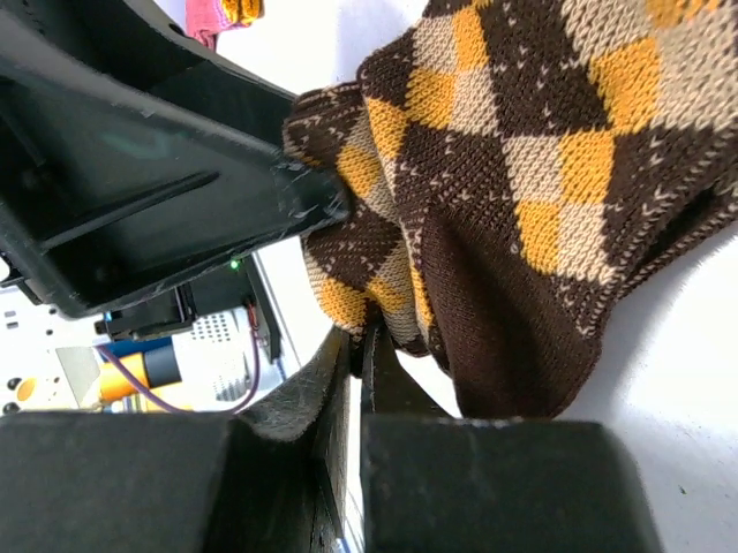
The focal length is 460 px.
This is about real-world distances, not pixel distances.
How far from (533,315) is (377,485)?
0.070 metres

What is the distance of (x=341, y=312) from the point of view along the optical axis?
0.429 feet

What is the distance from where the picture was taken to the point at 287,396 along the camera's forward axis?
0.083 m

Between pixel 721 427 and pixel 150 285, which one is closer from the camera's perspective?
pixel 721 427

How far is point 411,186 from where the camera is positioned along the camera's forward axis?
4.15 inches

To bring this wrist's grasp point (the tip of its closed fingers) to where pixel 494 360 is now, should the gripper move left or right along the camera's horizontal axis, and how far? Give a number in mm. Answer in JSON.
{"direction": "right", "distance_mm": 31}

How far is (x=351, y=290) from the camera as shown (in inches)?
5.07

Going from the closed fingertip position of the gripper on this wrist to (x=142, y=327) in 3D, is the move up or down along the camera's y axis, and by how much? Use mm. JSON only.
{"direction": "down", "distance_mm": 33}

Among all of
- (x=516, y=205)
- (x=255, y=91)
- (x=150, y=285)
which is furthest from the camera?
(x=255, y=91)

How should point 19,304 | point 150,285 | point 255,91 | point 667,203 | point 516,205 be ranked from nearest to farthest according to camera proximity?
point 667,203, point 516,205, point 150,285, point 255,91, point 19,304

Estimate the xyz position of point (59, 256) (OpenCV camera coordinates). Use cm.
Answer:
(-8.7, -0.5, 12.2)

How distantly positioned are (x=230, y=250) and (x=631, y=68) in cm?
10.3

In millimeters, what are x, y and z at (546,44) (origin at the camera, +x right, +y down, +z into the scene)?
(29, -40, 79)

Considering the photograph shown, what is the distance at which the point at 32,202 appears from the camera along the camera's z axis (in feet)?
0.385

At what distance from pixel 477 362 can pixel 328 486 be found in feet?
0.161

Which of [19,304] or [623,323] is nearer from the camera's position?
[623,323]

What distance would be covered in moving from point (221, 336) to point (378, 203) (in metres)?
0.641

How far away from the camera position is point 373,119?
108 millimetres

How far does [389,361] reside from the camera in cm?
10.4

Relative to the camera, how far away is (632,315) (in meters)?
0.084

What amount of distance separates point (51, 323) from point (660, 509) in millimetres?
459

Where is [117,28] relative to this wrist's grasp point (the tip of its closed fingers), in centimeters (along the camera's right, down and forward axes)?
(-8.4, -10.2, 0.3)

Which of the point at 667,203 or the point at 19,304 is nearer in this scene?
the point at 667,203

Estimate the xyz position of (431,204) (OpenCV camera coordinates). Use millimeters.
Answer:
(12, -16, 102)

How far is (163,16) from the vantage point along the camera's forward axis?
0.531ft

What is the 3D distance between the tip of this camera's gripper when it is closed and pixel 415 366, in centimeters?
3.7

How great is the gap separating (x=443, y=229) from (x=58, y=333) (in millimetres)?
426
